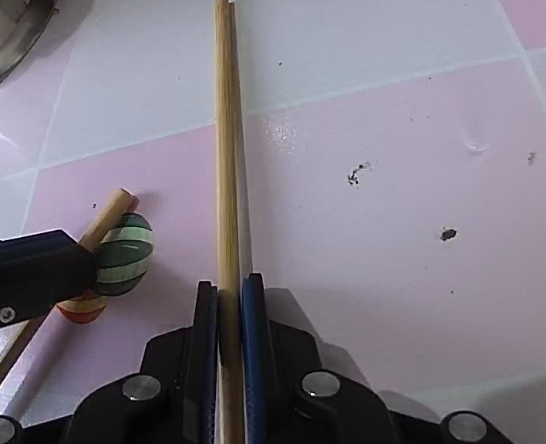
> Figure out whether the long chopstick at column 225, row 133 or the point at column 429, row 262 is nearer the camera.
The point at column 429, row 262
> Figure out whether the bench at column 385, row 102 or the point at column 67, row 215 is nearer the camera.
The bench at column 385, row 102
> Figure out whether the point at column 184, row 229 or the point at column 513, row 203 is nearer the camera.
The point at column 513, row 203
> Figure out whether the point at column 427, row 353 or the point at column 276, row 218 is nearer the camera.
The point at column 427, row 353
> Report the depth value at the point at column 371, row 246.
127 mm
